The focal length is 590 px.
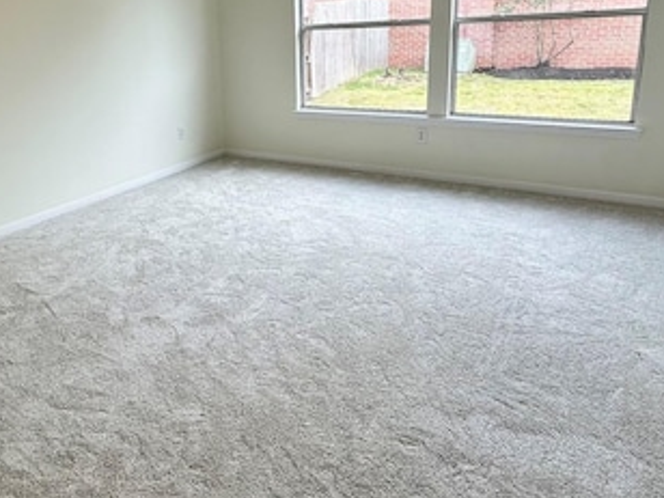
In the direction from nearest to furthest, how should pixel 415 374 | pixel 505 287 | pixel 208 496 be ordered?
pixel 208 496
pixel 415 374
pixel 505 287

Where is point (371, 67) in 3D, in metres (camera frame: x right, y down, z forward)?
(0.29, -1.43, 4.61)

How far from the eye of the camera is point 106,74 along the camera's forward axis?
3.88 m

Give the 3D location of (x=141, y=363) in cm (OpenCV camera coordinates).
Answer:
(-74, 43, 225)

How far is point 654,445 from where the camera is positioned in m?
2.06

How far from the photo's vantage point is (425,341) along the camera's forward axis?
251 cm

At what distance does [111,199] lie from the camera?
411 cm

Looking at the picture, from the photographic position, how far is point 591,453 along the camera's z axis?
6.58 ft

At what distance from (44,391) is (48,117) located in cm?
217

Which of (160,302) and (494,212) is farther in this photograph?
(494,212)

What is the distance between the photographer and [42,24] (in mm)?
3310

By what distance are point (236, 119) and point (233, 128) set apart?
0.29 ft

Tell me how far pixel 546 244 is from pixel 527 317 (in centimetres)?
87

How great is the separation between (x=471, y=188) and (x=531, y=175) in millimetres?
385

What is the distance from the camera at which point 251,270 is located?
3047 millimetres

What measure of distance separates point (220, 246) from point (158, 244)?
37cm

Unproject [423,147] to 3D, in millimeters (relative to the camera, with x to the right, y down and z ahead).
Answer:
(645, -779, 4561)

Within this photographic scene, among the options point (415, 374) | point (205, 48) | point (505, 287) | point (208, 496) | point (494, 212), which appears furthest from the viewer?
point (205, 48)

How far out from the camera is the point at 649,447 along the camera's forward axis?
2.05 m

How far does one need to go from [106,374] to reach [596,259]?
7.98ft

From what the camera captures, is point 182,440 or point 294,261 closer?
point 182,440

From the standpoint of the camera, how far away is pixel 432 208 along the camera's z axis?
13.1ft
